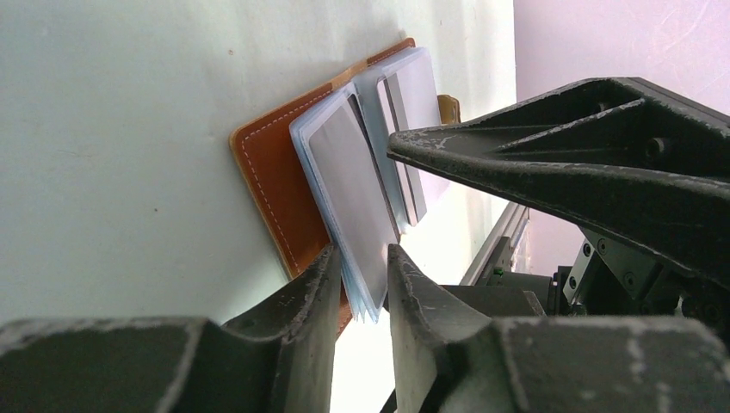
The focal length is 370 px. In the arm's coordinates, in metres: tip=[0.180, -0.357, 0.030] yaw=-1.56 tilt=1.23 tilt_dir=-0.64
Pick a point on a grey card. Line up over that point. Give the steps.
Grey card: pixel (353, 189)
Where the gripper would land: (314, 247)
Error right in the image ≈ 0.011 m
Error up in the image ≈ 0.025 m
Image right, in the arm's axes = (cos(yaw), sin(yaw)) = (cos(-1.56), sin(-1.56)) = (0.011, -1.000)
Image up, in the arm's axes = (-sin(yaw), cos(yaw)) = (1.000, 0.011)
Move = error right * image right + error up * image up = 0.011 * (0.011, -1.000) + 0.025 * (1.000, 0.011) = (0.025, -0.011) m
New position = tip + move = (0.180, -0.357) + (0.025, -0.011) = (0.205, -0.368) m
Distance to move = sqrt(0.025^2 + (-0.011)^2) = 0.027 m
Lined up before the move (within 0.02 m)? 0.027 >= 0.02, so no
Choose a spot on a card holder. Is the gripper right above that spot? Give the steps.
Card holder: pixel (266, 172)
Where the gripper would land: (314, 247)
Error right in the image ≈ -0.031 m
Error up in the image ≈ 0.031 m
Image right, in the arm's axes = (cos(yaw), sin(yaw)) = (cos(-1.56), sin(-1.56)) = (0.011, -1.000)
Image up, in the arm's axes = (-sin(yaw), cos(yaw)) = (1.000, 0.011)
Move = error right * image right + error up * image up = -0.031 * (0.011, -1.000) + 0.031 * (1.000, 0.011) = (0.031, 0.031) m
New position = tip + move = (0.180, -0.357) + (0.031, 0.031) = (0.211, -0.326) m
Distance to move = sqrt(0.031^2 + 0.031^2) = 0.044 m
Lined up (within 0.02 m)? 0.044 >= 0.02, so no
